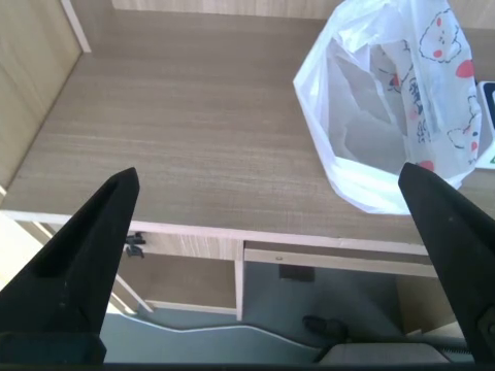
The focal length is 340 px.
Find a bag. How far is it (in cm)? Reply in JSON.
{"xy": [384, 81], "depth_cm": 54.4}
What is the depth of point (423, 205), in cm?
11.0
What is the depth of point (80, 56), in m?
0.582
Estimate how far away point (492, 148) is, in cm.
43.9
